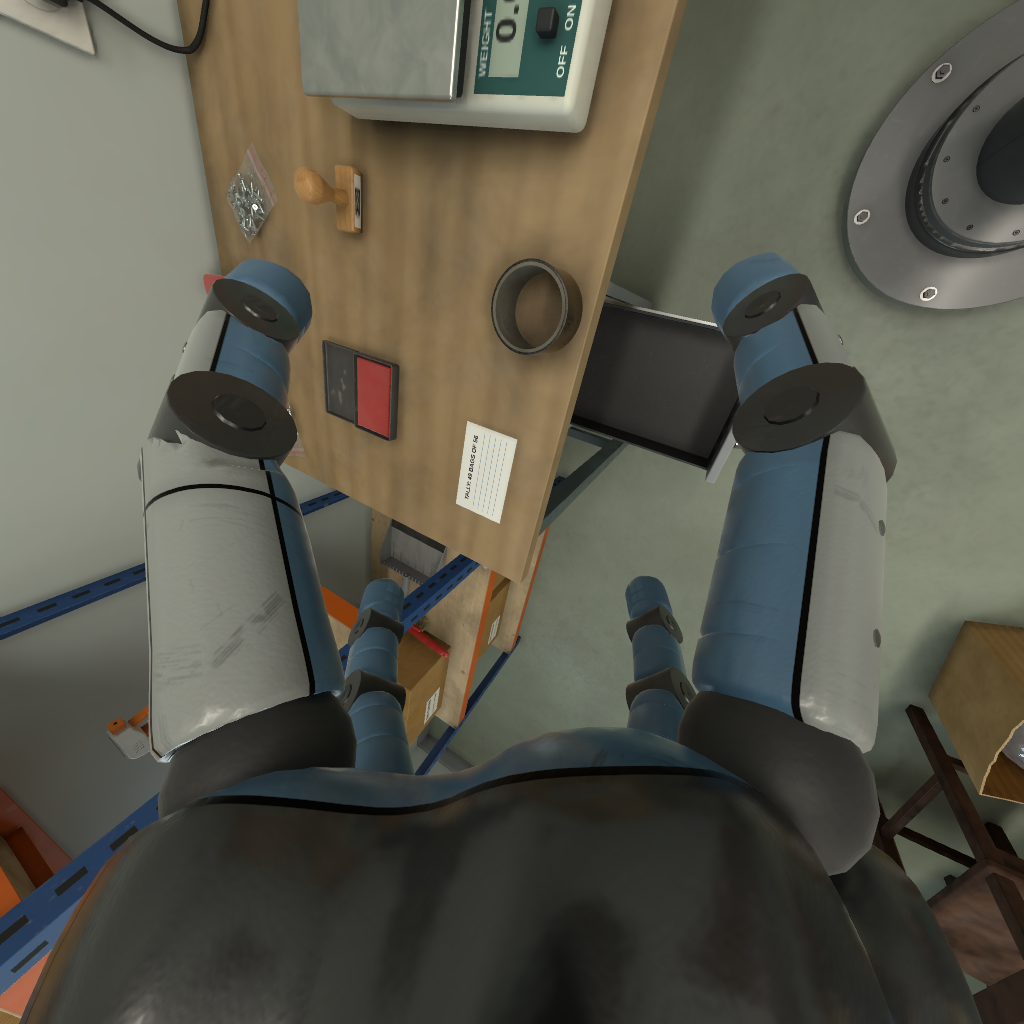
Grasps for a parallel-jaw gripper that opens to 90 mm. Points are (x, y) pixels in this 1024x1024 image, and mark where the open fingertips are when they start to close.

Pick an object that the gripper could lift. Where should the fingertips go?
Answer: [[318, 227], [330, 152]]

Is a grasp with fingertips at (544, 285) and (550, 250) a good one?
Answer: Yes

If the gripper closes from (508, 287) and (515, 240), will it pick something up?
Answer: No

